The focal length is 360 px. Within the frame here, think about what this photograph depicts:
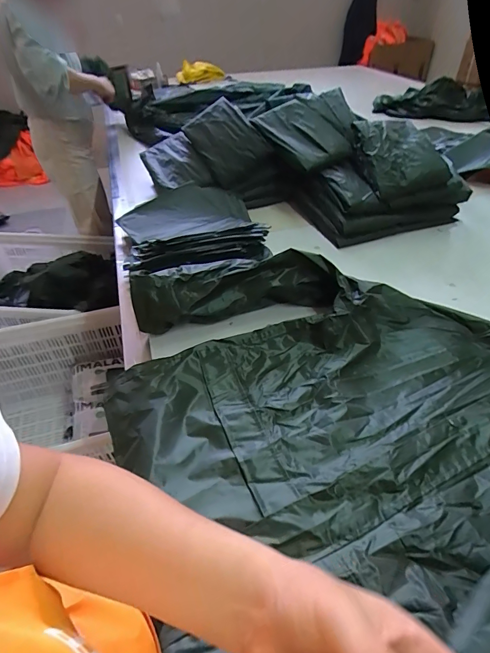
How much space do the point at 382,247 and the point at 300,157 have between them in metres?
0.36

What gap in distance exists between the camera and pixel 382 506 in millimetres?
473

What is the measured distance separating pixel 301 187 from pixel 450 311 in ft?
1.91

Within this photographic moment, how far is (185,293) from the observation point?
2.235 ft

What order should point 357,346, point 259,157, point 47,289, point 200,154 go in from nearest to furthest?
point 357,346, point 259,157, point 200,154, point 47,289

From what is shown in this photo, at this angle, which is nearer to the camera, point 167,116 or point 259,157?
point 259,157

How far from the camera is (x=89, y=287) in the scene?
57.15 inches

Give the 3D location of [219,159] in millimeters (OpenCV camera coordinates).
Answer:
(-76, -502, 1092)

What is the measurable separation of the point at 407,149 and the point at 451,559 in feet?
3.12

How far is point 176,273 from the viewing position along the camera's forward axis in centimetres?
68.4

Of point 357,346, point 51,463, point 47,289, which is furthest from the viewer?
point 47,289

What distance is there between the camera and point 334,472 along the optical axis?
505 millimetres

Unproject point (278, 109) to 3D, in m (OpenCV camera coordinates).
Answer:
(0.108, -0.703, 1.173)

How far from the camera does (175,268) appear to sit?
0.70m

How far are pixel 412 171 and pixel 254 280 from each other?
1.829 feet

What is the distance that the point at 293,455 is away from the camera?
1.737ft

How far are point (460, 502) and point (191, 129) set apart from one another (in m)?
1.22

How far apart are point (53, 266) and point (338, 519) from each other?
1450mm

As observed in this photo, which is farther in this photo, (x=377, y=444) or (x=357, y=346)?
(x=357, y=346)

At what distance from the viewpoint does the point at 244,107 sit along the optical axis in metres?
2.16

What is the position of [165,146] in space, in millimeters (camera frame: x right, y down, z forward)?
(-265, -601, 1213)

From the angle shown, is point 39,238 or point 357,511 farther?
point 39,238

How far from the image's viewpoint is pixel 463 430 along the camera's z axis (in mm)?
545
